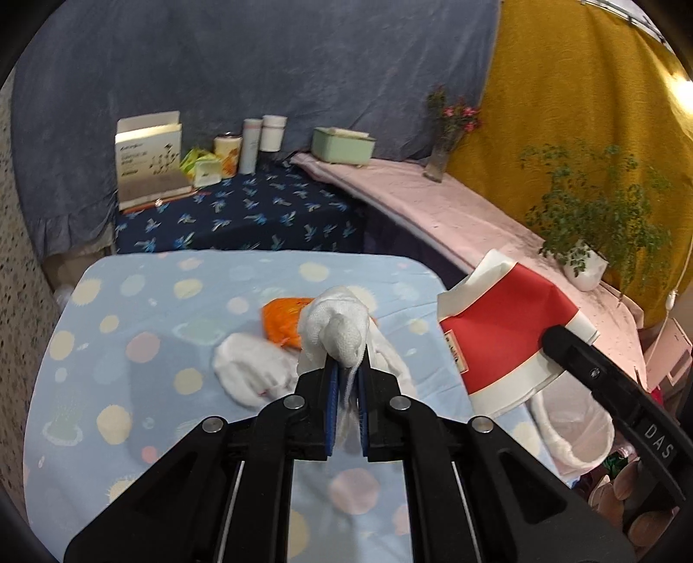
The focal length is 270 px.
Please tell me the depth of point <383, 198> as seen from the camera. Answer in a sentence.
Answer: The camera sees point <383, 198> at a depth of 681 millimetres.
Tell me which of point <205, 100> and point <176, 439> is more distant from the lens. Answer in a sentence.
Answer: Of the pair point <205, 100> and point <176, 439>, the one farther out is point <205, 100>.
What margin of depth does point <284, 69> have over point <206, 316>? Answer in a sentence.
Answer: The difference in camera distance, point <284, 69> minus point <206, 316>, is 337 millimetres.
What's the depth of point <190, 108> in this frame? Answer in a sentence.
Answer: Point <190, 108> has a depth from the camera of 569 millimetres.
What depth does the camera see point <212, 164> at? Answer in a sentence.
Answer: Point <212, 164> sits 661 millimetres from the camera.
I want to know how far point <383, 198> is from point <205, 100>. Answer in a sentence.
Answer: The vector from point <383, 198> to point <205, 100> has a length of 624 millimetres.
